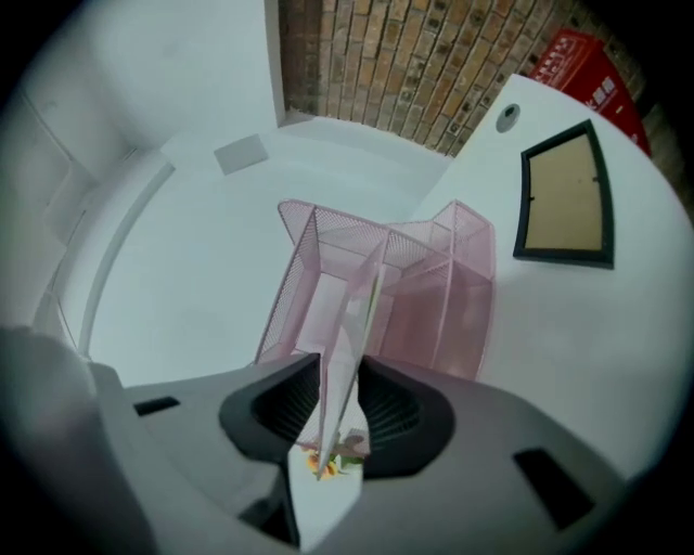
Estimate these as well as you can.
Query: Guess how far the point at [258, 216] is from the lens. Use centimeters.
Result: 55.5cm
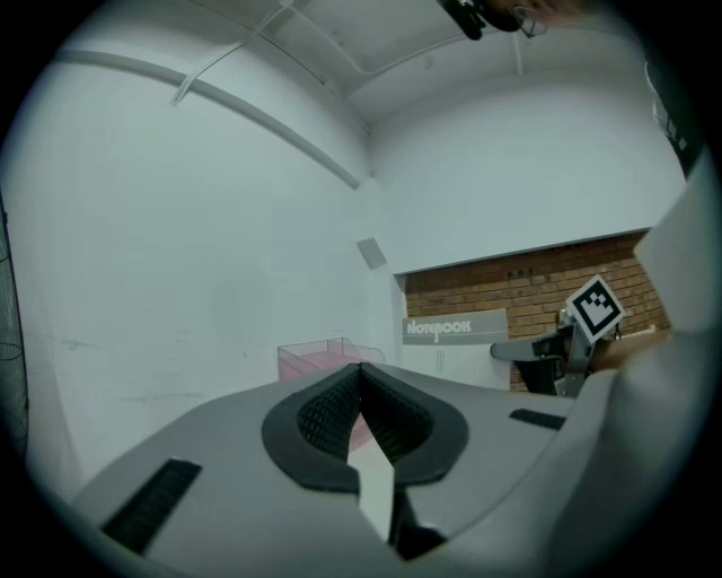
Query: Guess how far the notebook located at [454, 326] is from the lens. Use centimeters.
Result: 28.4cm
